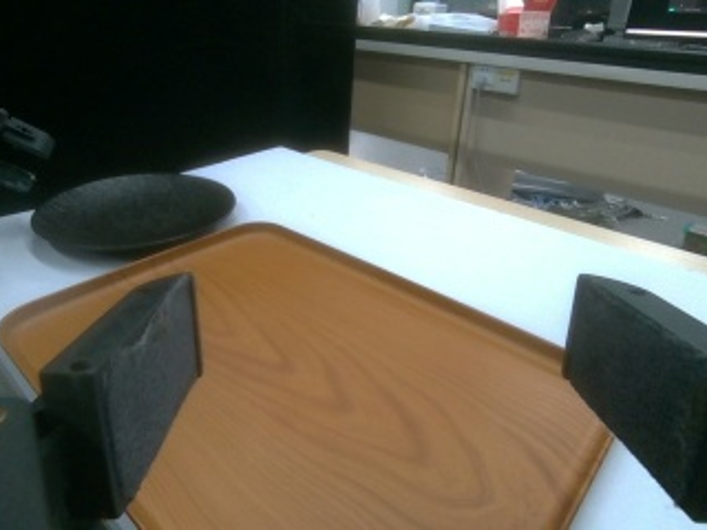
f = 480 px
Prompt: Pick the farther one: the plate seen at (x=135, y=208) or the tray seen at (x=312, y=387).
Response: the plate

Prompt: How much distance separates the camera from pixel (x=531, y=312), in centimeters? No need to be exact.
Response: 40 cm

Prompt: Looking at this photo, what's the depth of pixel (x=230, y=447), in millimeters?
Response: 267 mm

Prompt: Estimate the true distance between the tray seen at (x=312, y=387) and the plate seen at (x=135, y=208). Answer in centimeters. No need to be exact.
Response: 35 cm

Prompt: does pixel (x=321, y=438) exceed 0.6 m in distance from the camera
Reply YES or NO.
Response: NO

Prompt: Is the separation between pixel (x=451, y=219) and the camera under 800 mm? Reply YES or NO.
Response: YES

